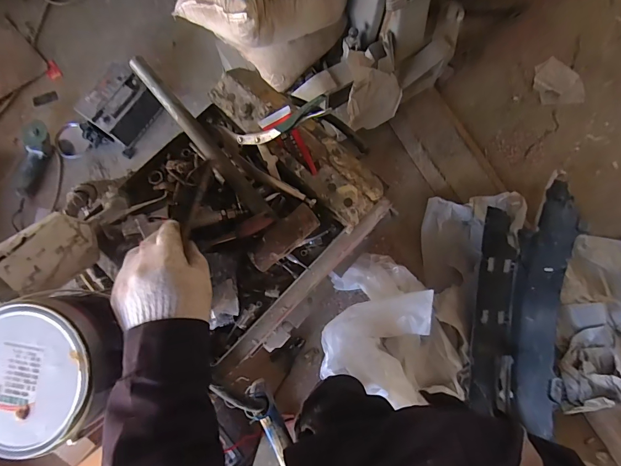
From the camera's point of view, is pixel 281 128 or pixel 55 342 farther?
pixel 281 128

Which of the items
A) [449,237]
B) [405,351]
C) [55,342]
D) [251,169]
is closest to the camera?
[55,342]

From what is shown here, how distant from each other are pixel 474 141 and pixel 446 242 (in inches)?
18.18

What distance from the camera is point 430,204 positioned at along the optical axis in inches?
56.43

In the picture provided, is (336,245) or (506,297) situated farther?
(506,297)

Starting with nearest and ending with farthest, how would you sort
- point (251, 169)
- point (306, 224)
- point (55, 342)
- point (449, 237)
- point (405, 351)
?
point (55, 342), point (306, 224), point (251, 169), point (405, 351), point (449, 237)

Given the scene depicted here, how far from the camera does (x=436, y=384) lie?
52.09 inches

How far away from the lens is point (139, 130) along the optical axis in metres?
1.489

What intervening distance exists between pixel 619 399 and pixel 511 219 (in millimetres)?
715

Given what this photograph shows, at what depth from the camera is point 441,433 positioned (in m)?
0.350

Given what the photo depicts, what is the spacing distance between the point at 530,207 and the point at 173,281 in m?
1.481

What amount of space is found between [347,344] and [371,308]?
0.475 ft

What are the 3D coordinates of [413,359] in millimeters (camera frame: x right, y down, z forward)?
(357, 439, 1277)

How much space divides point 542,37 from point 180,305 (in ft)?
6.481

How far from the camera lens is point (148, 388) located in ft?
1.147

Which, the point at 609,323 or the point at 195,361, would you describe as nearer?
the point at 195,361

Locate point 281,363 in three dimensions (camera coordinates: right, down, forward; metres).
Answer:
(-0.105, 0.477, 1.348)

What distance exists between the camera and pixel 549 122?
154.7 centimetres

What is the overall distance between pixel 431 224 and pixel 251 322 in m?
1.060

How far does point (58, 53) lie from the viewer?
1.568 meters

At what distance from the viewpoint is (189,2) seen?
3.783 feet

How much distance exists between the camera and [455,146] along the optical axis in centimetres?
151.4

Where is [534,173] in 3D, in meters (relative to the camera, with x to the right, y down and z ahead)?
(0.931, -0.249, 1.533)
